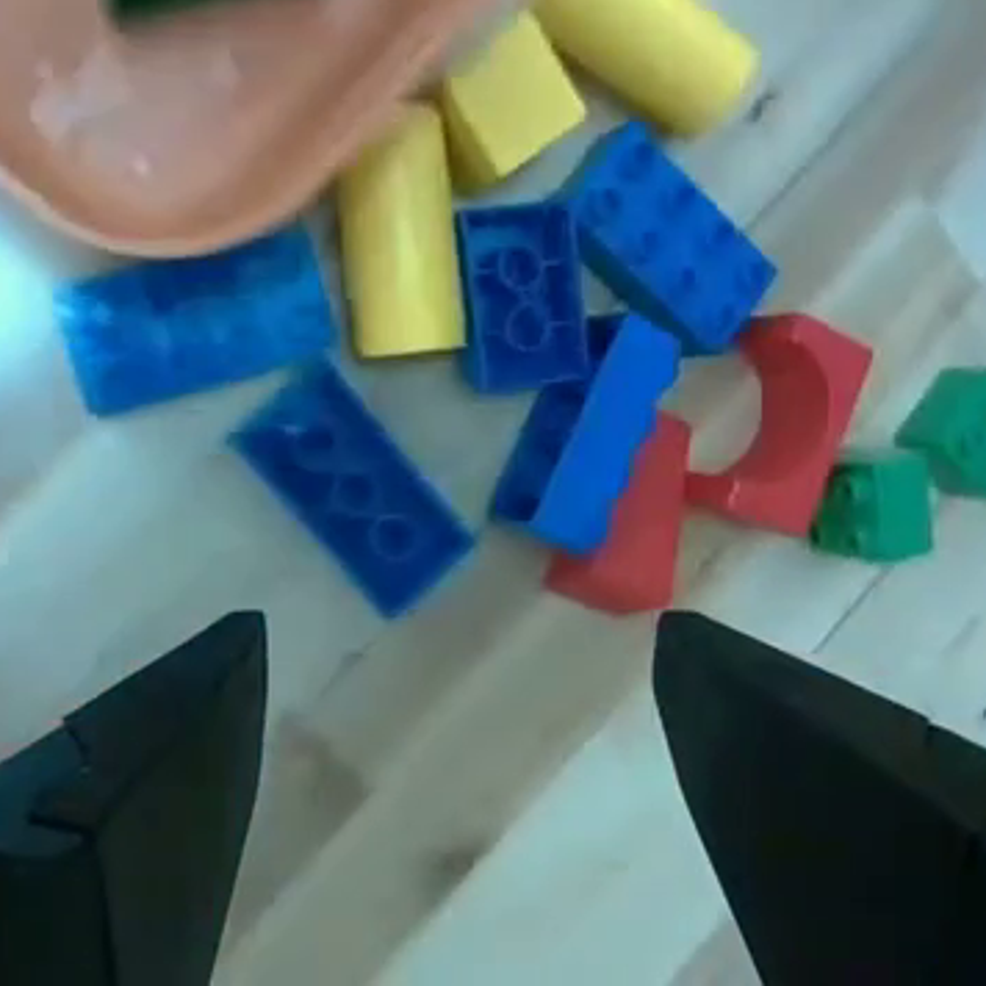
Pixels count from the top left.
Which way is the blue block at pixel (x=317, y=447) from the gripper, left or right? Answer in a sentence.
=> The blue block at pixel (x=317, y=447) is positioned to the gripper's left.
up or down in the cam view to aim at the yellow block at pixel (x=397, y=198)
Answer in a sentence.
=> Seen from the hand camera, aiming at the yellow block at pixel (x=397, y=198) calls for a shift up.
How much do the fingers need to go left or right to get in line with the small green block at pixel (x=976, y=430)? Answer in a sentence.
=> The side-to-side move that centers the gripper on the small green block at pixel (x=976, y=430) is 7.3 inches to the right.
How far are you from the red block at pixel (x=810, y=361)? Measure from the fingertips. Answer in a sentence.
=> The gap from the gripper tips to the red block at pixel (x=810, y=361) is around 7.8 inches.
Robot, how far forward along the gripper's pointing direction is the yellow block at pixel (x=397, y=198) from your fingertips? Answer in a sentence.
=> The approach-axis offset between the TCP and the yellow block at pixel (x=397, y=198) is 5.3 inches.
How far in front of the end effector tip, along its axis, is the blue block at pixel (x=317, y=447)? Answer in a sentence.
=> In the gripper's forward direction, the gap from the tips to the blue block at pixel (x=317, y=447) measures 4.9 inches.
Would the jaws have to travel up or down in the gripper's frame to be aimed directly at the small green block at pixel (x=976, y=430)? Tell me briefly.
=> Move down.
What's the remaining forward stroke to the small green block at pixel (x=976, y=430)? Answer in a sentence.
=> The axial distance from the jaws to the small green block at pixel (x=976, y=430) is 7.2 inches.
